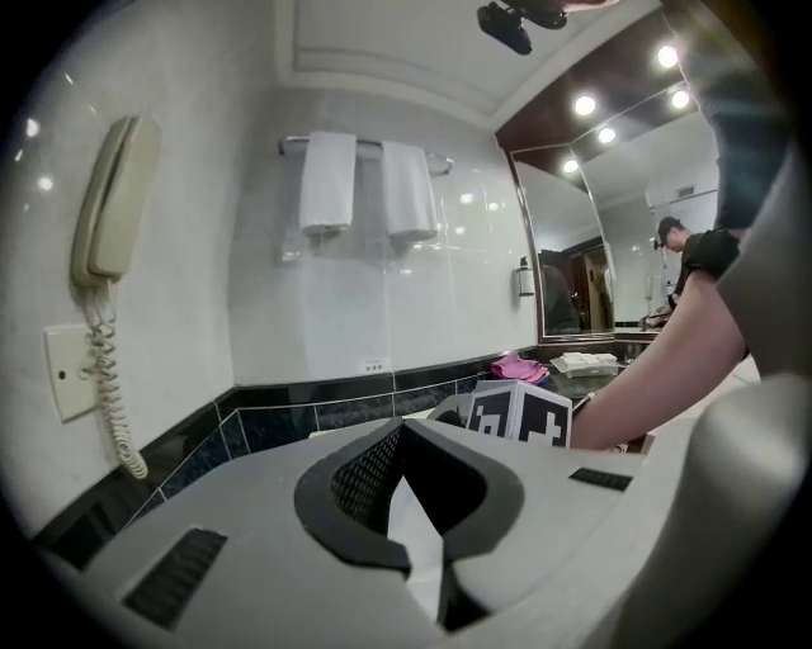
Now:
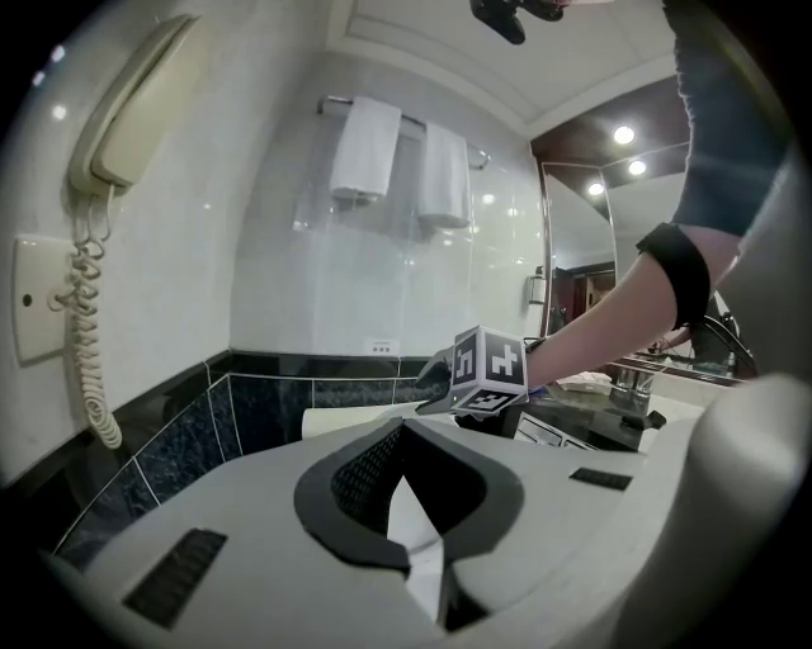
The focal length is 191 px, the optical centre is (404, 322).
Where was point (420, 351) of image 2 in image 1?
[412, 364]
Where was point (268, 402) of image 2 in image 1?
[276, 430]
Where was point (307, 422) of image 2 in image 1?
hidden
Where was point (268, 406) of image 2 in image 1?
[277, 434]
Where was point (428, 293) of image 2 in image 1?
[411, 306]
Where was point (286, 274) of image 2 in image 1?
[274, 312]
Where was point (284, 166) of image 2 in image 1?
[257, 212]
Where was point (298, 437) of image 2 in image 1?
hidden
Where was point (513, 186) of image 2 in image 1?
[483, 183]
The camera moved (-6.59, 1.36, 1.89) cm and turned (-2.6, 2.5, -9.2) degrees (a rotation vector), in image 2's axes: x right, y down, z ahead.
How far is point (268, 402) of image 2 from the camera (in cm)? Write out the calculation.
Match in image 1: (276, 430)
Lens distortion: too large to triangulate
Depth by eye ≈ 42.9 cm
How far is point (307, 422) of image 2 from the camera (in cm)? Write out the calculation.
Match in image 1: hidden, so can't triangulate
Depth by eye ≈ 39.9 cm
